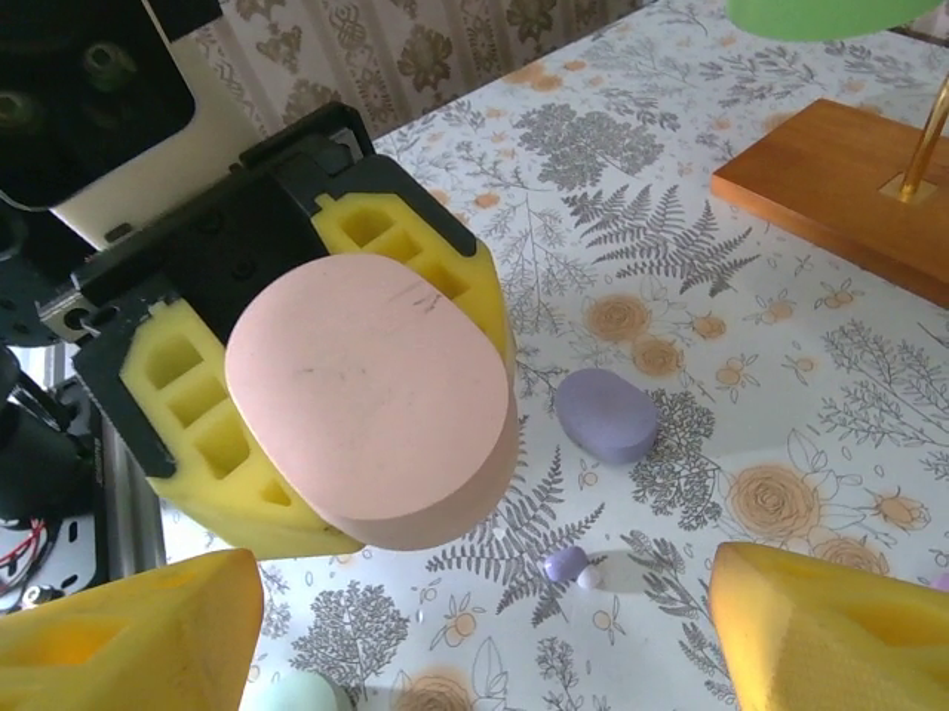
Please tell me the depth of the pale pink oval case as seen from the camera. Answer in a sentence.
Along the camera's viewing axis, the pale pink oval case is 97 mm out.
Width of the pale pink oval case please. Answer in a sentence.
The pale pink oval case is roughly 39 mm across.
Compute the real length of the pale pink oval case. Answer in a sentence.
The estimated length of the pale pink oval case is 59 mm.
